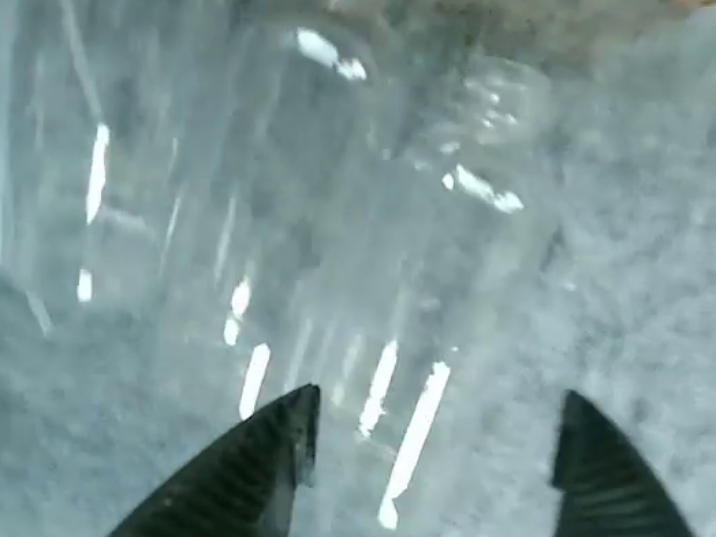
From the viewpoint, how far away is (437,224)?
0.544 feet

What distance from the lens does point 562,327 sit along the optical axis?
0.559 ft

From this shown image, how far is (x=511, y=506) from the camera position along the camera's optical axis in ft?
0.606

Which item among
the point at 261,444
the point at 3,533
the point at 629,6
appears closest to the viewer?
the point at 261,444

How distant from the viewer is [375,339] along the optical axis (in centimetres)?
17.4

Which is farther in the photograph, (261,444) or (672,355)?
(672,355)

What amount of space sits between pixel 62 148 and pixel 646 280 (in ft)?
0.526

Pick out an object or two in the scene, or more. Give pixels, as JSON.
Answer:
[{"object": "uncapped clear plastic bottle", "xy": [391, 264]}]

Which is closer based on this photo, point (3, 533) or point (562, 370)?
point (562, 370)

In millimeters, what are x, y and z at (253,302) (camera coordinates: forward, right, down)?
(173, -29, 10)

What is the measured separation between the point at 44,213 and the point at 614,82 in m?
0.153

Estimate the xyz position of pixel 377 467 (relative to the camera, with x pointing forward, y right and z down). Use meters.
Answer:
(0.184, 0.006, 0.060)

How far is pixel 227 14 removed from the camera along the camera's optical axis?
15.7 cm

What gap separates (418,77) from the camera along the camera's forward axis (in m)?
0.158

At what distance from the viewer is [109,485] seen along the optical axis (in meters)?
0.191

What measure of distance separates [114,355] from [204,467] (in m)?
0.092

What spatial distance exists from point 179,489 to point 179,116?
0.102 meters

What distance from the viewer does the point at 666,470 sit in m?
0.179
